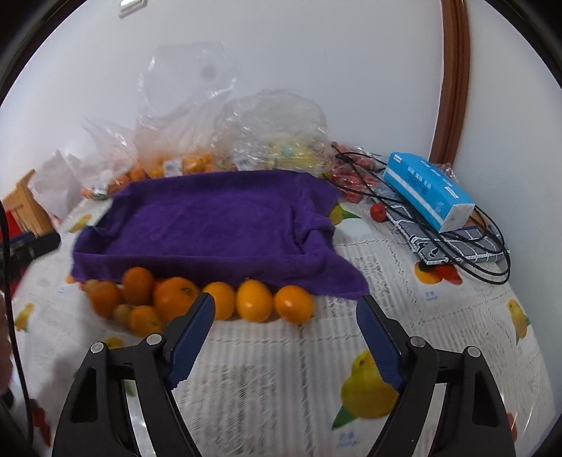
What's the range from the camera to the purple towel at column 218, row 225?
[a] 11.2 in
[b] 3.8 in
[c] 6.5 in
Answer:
a
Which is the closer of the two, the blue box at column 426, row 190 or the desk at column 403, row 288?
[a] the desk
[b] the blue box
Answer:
a
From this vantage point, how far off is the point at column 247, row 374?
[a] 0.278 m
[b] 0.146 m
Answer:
b
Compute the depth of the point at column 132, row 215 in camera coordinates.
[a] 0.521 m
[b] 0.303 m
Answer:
b
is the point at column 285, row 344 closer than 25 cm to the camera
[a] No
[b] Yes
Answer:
b
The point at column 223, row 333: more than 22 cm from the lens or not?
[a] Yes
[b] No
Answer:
b
